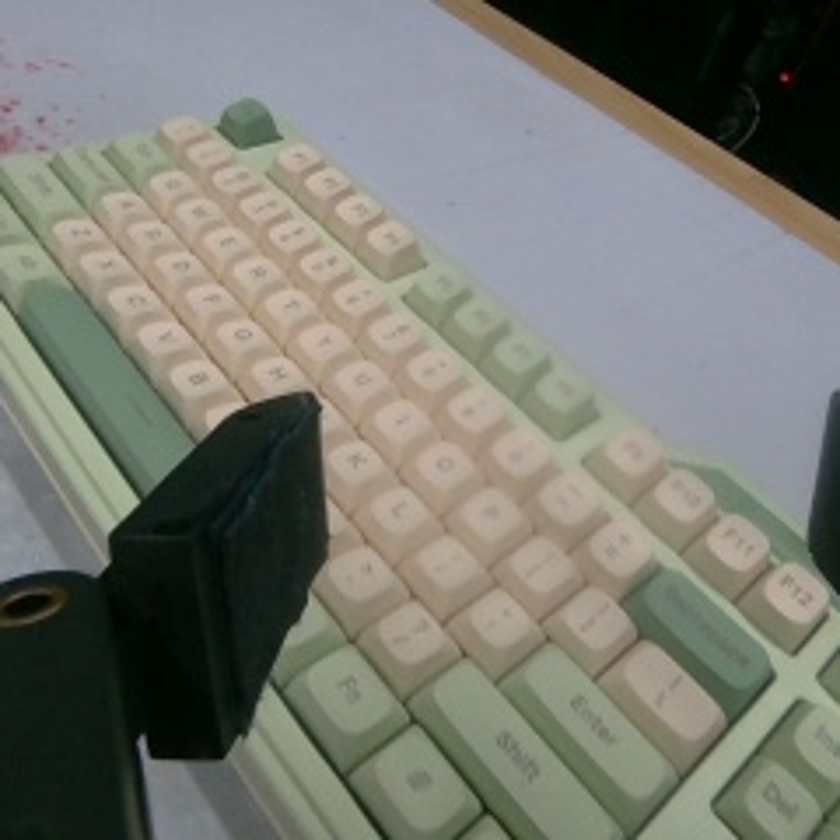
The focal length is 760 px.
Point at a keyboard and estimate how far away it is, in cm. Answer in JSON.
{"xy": [579, 663], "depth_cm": 17.9}
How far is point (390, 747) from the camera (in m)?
0.15
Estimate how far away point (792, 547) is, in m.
0.21
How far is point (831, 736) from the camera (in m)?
0.17
